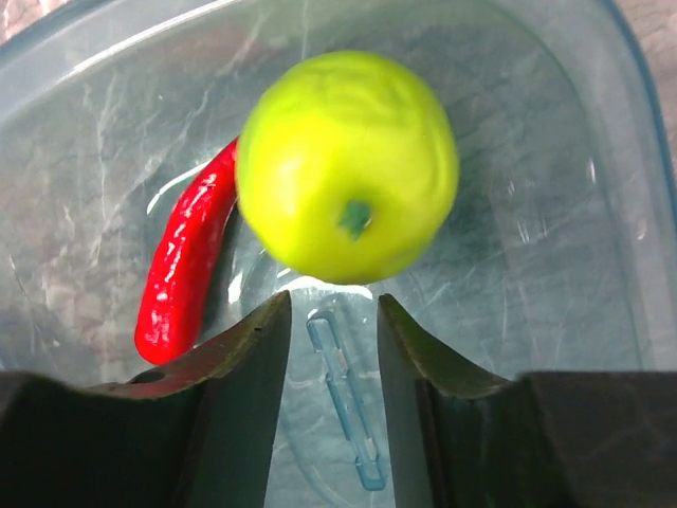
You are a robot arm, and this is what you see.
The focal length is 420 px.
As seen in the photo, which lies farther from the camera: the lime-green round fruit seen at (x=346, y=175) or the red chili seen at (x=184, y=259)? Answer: the red chili
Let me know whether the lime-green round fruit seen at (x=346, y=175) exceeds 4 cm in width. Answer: yes
